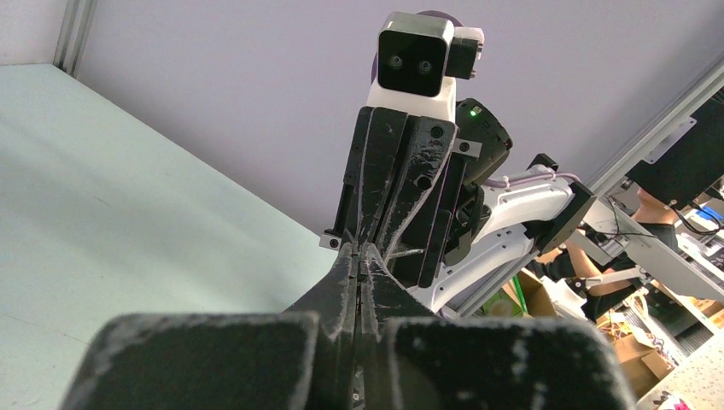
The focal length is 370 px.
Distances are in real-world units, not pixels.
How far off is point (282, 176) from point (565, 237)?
559 mm

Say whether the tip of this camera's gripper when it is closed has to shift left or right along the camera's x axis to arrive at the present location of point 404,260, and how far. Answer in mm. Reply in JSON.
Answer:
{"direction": "right", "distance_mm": 25}

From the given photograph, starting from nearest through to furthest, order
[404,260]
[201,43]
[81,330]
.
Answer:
1. [404,260]
2. [81,330]
3. [201,43]

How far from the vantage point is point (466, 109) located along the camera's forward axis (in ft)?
0.97

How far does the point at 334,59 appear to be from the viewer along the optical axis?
0.70 m

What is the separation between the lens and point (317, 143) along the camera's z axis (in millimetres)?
770

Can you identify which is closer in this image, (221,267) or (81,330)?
(81,330)

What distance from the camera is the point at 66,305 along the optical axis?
1.297ft

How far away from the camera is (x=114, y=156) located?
617mm

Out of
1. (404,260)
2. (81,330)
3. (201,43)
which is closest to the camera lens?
(404,260)

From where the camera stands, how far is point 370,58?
2.273 feet

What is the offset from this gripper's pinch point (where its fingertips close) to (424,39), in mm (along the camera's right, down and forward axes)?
(36, -115, 63)

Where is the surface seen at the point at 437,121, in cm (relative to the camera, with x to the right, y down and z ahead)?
(4.2, -4.8, 21.2)

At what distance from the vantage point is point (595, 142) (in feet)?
2.32

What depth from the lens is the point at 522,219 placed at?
17.56 inches

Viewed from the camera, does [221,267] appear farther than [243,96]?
No

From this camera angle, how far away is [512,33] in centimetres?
65.1

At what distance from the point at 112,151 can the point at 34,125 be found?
0.345ft

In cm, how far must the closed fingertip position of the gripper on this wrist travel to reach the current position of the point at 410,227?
7.5

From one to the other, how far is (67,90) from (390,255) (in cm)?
79.0

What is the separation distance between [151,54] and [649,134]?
96.5 centimetres

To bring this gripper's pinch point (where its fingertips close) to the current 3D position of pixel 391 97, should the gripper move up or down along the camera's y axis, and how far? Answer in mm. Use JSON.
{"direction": "up", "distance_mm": 89}

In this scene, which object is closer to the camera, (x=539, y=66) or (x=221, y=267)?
(x=221, y=267)

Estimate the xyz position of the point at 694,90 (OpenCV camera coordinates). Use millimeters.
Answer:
(565, -198, 624)

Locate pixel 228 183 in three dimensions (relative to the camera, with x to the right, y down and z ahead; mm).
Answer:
(-279, -45, 751)

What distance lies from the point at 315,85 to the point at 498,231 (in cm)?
44.6

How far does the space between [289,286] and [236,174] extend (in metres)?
0.32
